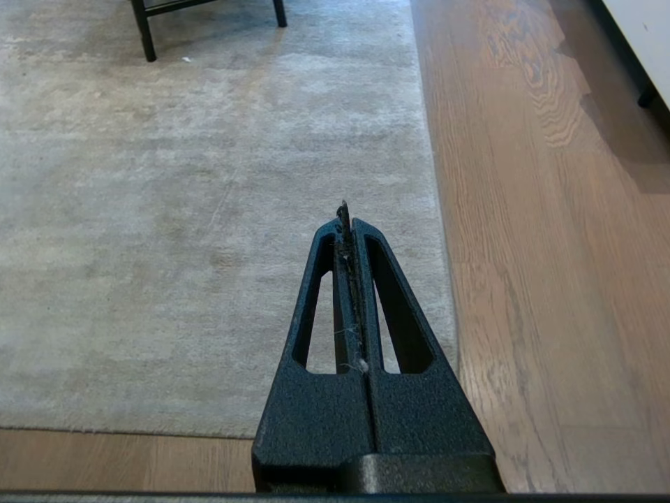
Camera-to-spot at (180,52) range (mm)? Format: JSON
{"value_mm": 1268}
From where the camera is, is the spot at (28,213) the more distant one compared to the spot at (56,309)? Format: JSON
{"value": true}
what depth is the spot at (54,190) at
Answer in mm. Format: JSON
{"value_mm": 975}
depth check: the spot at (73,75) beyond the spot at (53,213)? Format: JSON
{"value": true}
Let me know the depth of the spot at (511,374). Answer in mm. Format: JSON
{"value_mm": 763}
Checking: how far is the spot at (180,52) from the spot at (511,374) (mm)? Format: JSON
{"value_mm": 1179}
